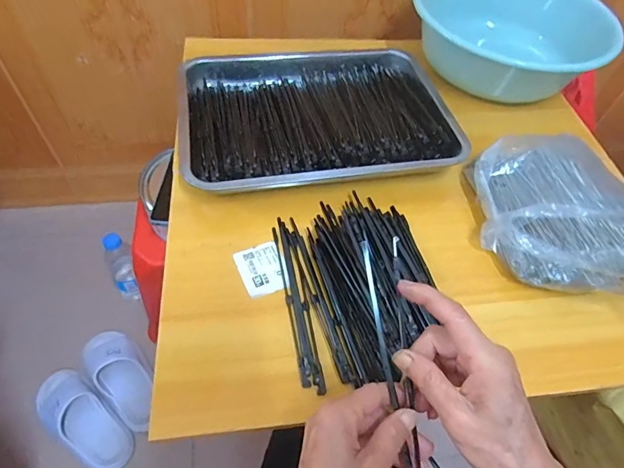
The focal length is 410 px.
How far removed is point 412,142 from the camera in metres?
0.52

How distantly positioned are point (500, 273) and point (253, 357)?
28.0 centimetres

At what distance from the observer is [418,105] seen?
21.77 inches

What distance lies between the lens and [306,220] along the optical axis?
47.5cm

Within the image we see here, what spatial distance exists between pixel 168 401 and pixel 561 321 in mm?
399

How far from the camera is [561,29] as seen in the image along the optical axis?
0.63 m

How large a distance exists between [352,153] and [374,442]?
1.100 ft

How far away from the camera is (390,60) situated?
2.007 ft

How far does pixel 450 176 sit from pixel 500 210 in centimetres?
9.2

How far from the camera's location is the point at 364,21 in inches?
29.87

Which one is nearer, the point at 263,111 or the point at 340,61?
the point at 263,111

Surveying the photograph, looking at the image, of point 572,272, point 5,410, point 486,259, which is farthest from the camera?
point 5,410

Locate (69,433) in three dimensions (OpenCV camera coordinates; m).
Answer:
(-0.446, 0.367, 0.761)

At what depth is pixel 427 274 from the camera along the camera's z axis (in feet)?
1.43

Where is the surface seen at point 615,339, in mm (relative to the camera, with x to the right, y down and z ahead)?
(315, 109, 429)

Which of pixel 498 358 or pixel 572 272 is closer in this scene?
pixel 498 358

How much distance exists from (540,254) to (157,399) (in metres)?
0.39

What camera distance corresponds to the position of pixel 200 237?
0.45 m

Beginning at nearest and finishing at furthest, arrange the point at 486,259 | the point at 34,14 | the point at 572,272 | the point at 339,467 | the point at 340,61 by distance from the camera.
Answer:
1. the point at 339,467
2. the point at 572,272
3. the point at 486,259
4. the point at 340,61
5. the point at 34,14

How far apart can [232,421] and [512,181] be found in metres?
0.40

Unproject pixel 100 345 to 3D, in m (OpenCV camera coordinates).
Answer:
(-0.428, 0.226, 0.836)

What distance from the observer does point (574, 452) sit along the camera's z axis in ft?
2.29

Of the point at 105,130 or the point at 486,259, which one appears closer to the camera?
the point at 486,259
